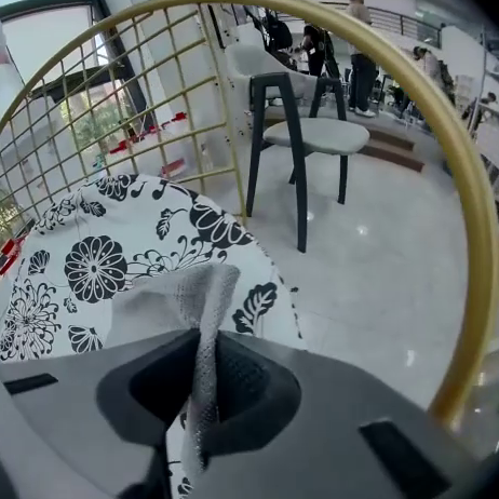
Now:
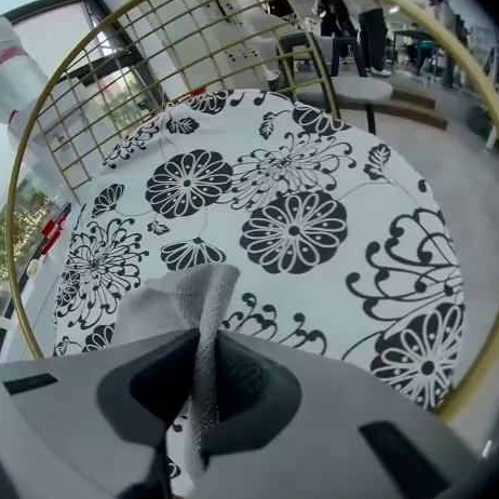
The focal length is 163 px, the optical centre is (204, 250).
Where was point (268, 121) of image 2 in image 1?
[165, 219]
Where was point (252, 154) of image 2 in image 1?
[146, 255]
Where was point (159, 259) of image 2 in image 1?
[67, 336]
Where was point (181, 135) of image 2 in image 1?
[93, 217]
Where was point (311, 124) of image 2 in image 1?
[208, 229]
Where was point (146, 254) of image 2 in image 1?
[59, 327]
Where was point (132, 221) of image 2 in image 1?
[54, 291]
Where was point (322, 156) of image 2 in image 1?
hidden
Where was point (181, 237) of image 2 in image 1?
[83, 322]
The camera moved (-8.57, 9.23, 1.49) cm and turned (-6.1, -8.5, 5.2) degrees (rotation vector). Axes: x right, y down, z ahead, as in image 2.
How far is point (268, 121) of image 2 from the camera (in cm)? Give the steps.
Same point in image 1: (165, 219)
Lens distortion: too large to triangulate
Depth by eye ≈ 14.0 cm
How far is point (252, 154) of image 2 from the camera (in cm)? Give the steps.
Same point in image 1: (146, 255)
Lens distortion: too large to triangulate
Depth by eye ≈ 15.5 cm
